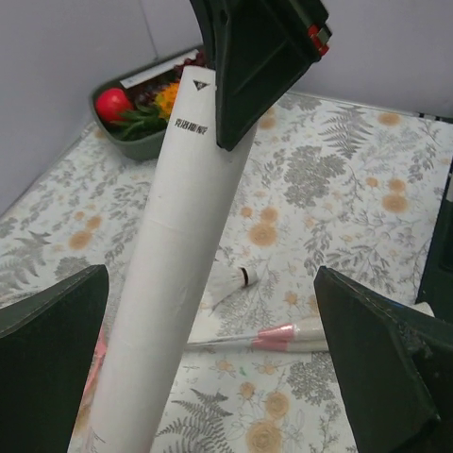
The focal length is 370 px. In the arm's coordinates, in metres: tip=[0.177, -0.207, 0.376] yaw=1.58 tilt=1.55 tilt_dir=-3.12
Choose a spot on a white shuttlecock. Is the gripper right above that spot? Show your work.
White shuttlecock: at (226, 278)
Going straight down, the gripper lands at: (252, 435)
Offset right in the image ≈ -0.029 m
Offset up in the image ≈ 0.209 m
Image right, in the arm's axes = (cos(yaw), sin(yaw)) = (cos(1.58), sin(1.58)) = (-0.009, 1.000)
Image up, in the arm's axes = (-sin(yaw), cos(yaw)) = (-1.000, -0.009)
Move = offset right * image right + offset up * image up = -0.029 * (-0.009, 1.000) + 0.209 * (-1.000, -0.009) = (-0.209, -0.031) m
Goal = tip + move = (0.177, -0.207) + (-0.209, -0.031) = (-0.032, -0.238) m
Length of the move = sqrt((-0.209)^2 + (-0.031)^2) = 0.211 m
Lined up (within 0.02 m)? 0.211 >= 0.02, so no
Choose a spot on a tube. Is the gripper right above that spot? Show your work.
Tube: at (198, 175)
Going straight down, the gripper lands at: (252, 435)
Offset right in the image ≈ -0.019 m
Offset up in the image ≈ 0.115 m
Image right, in the arm's axes = (cos(yaw), sin(yaw)) = (cos(1.58), sin(1.58)) = (-0.009, 1.000)
Image up, in the arm's axes = (-sin(yaw), cos(yaw)) = (-1.000, -0.009)
Move = offset right * image right + offset up * image up = -0.019 * (-0.009, 1.000) + 0.115 * (-1.000, -0.009) = (-0.115, -0.020) m
Goal = tip + move = (0.177, -0.207) + (-0.115, -0.020) = (0.062, -0.227) m
Length of the move = sqrt((-0.115)^2 + (-0.020)^2) = 0.117 m
Lined up (within 0.02 m)? 0.117 >= 0.02, so no
